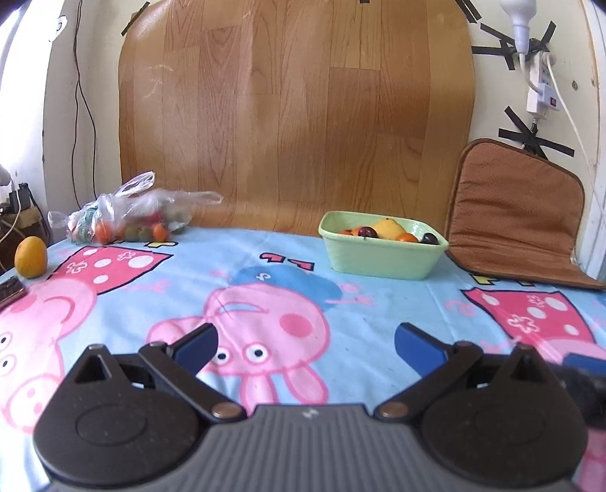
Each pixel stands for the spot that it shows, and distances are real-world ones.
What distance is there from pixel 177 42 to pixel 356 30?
36.3cm

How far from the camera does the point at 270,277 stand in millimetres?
331

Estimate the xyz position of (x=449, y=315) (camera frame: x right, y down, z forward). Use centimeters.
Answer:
(14.7, 5.8, 26.9)

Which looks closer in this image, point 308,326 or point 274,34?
point 308,326

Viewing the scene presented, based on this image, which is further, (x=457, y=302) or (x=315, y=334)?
(x=457, y=302)

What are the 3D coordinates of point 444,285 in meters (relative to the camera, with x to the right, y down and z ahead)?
(0.173, 0.033, 0.335)

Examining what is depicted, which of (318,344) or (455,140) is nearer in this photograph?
(318,344)

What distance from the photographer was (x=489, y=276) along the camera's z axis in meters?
0.369

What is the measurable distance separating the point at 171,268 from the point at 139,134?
40.0cm

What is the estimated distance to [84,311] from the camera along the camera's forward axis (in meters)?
0.223

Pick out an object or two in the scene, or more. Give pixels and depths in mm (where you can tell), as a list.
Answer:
- lone mango [30, 257]
- green bowl [381, 257]: 333 mm

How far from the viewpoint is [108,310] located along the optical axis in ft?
0.769

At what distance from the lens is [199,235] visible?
46.1 centimetres

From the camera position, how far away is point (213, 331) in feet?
0.435

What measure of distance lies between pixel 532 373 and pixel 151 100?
2.292ft

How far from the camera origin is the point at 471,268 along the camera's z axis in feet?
1.257

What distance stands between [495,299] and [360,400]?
0.243m

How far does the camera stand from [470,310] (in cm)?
27.7
